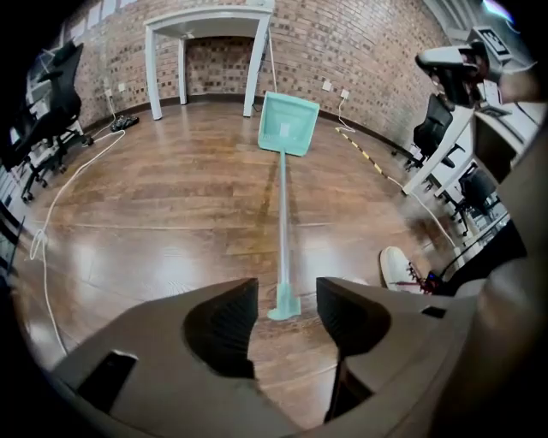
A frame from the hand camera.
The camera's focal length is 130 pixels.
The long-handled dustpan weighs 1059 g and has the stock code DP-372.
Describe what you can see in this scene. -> A teal long-handled dustpan lies on a shiny wooden floor in front of the gripper's dark fingers. Behind it, a white table stands against a brick wall, with office chairs and cables to the sides. Part of a person wearing a light sneaker is visible on the right.
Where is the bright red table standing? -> The table isn't red; it is white, and it stands against the back wall.
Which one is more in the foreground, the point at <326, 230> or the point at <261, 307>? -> The point at <261, 307> is closer to the camera.
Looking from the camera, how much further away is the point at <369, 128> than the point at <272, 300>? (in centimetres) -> Roughly 119.4 cm farther from the camera.
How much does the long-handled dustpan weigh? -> The long-handled dustpan weighs 1059 g.
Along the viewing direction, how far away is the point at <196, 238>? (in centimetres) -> The point at <196, 238> sits about 26.1 cm away.
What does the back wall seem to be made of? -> Brick
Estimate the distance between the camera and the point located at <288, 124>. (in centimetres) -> Somewhere near 53.0 cm.
